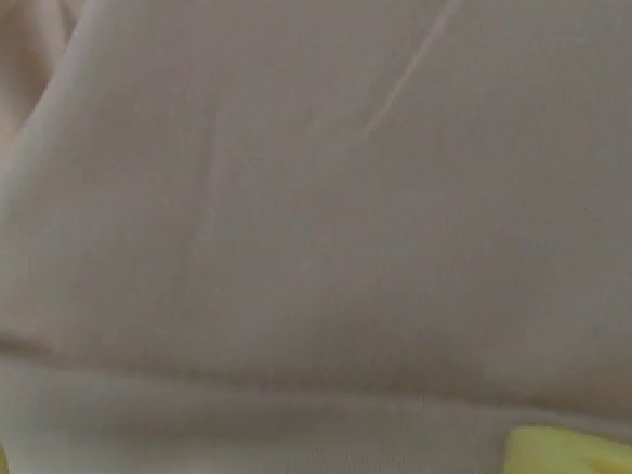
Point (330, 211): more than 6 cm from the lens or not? yes
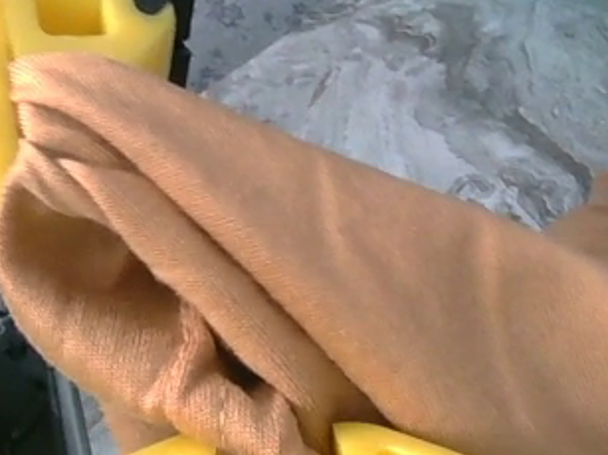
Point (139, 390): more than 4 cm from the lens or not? yes
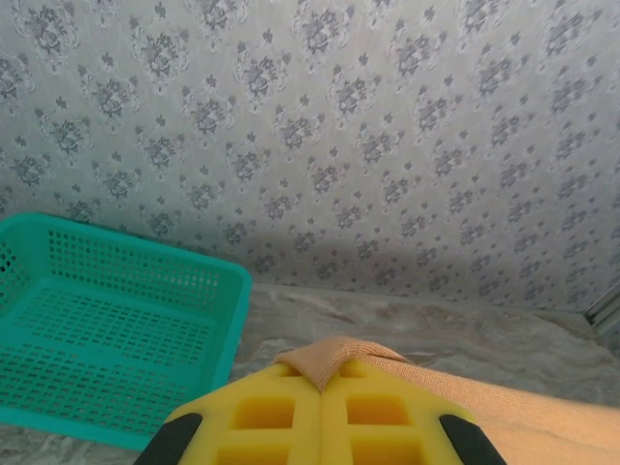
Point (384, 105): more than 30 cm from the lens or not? yes
